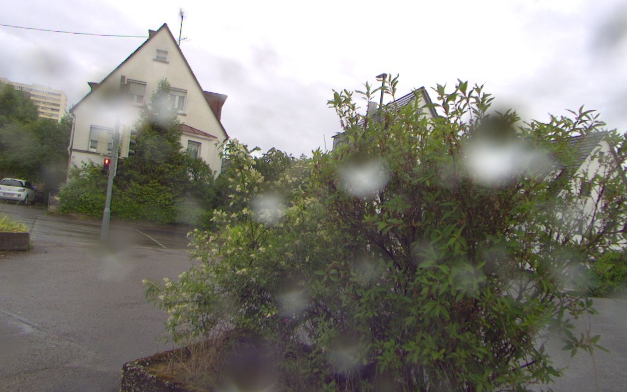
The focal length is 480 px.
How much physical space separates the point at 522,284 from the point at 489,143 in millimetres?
609

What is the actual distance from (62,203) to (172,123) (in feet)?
22.0

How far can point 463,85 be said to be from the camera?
2.27m

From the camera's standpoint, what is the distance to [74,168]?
26.1 metres

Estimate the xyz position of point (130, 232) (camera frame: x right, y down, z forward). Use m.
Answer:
(-7.69, 1.51, 19.95)

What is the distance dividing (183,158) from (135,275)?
1860 centimetres

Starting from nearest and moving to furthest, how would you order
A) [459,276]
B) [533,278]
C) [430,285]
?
[459,276] → [533,278] → [430,285]

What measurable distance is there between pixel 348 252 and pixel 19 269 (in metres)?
6.43

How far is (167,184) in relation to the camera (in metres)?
25.2

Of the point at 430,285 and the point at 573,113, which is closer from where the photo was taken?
the point at 430,285

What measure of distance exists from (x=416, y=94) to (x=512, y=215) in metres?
0.92

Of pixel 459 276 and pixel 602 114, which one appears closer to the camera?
pixel 459 276

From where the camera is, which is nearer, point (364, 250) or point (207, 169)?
point (364, 250)

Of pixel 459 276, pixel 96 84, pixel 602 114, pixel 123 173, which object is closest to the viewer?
pixel 459 276

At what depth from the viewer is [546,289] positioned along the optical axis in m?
2.16

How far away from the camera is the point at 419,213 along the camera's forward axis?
91.8 inches

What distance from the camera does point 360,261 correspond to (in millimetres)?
2607

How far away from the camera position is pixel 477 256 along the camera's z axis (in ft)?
6.70

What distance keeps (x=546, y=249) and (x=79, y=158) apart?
27.7 m

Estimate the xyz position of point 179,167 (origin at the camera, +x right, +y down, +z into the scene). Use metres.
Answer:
(-7.15, -1.47, 25.43)

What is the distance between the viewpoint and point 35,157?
1145 inches

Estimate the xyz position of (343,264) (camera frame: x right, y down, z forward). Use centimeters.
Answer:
(18, 39, 281)

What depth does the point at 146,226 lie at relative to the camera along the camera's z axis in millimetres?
24348
